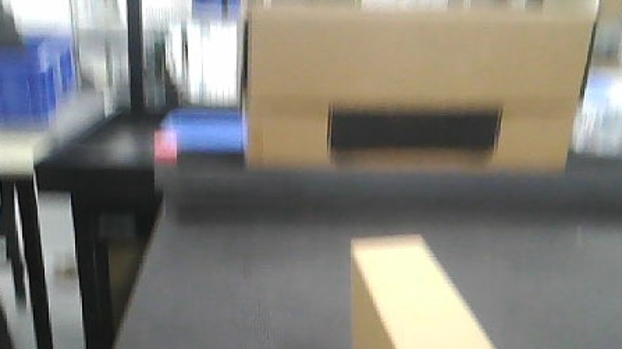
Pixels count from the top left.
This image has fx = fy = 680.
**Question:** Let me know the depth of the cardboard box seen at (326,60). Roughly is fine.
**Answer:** 96 cm

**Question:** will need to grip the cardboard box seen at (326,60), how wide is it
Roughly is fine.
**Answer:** 21 cm

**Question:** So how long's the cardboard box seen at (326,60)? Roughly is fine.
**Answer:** 48 cm

